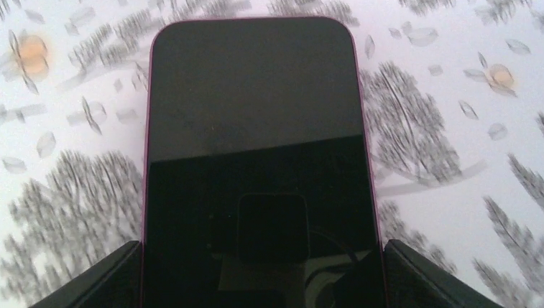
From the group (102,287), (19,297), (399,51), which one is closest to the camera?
(102,287)

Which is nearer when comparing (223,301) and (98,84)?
(223,301)

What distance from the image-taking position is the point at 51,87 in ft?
0.349

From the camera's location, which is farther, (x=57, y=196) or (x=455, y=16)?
(x=455, y=16)

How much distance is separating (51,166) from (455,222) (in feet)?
0.447

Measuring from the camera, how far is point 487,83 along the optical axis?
114 mm

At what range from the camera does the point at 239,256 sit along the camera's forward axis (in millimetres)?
86

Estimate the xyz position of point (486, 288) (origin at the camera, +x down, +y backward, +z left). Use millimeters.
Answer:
(43, -100, -68)

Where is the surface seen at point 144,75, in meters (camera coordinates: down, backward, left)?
(-0.028, -0.109, 0.046)

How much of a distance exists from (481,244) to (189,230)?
0.094m

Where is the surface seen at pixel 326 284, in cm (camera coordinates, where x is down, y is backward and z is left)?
(3.6, -8.6, -1.5)

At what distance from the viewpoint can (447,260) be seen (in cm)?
10.1

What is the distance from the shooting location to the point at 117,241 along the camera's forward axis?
3.82 inches

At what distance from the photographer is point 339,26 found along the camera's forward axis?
10.4 centimetres

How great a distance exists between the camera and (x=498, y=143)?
0.360 ft

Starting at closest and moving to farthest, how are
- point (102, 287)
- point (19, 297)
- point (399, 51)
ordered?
point (102, 287) < point (19, 297) < point (399, 51)

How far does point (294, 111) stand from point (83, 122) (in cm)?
7.3

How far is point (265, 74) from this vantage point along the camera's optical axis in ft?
0.325

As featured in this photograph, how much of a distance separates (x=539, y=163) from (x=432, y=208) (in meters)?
0.042

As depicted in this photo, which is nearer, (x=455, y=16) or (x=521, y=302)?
(x=521, y=302)

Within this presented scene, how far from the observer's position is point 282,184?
0.301 feet

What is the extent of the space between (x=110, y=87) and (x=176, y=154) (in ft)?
0.131

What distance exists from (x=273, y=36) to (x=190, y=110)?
0.121 ft
